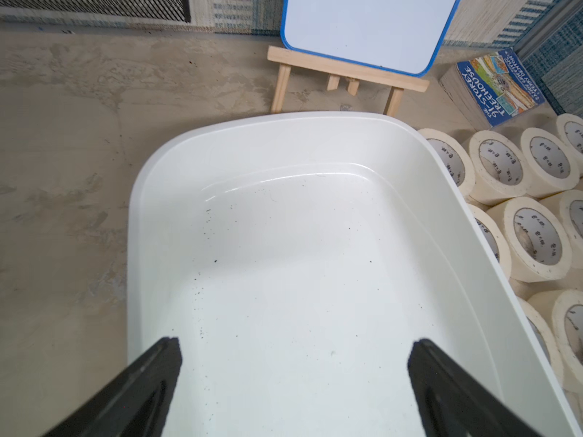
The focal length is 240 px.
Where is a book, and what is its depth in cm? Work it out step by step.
Pixel: (489, 85)
Opposite edges: (476, 58), (507, 120)
Size in the image = sqrt((507 - 476)^2 + (120 - 58)^2) = 69 px
Actual size ≈ 13.8 cm
Distance from the camera = focal length * actual size / size in the image = 240 * 13.8 / 69 = 48.0 cm
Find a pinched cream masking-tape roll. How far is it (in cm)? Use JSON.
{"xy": [579, 211], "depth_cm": 39.3}
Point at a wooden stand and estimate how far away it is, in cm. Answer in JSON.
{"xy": [290, 58], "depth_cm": 29.5}
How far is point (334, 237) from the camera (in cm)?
31.2
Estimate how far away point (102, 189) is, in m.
0.275
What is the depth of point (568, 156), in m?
0.437
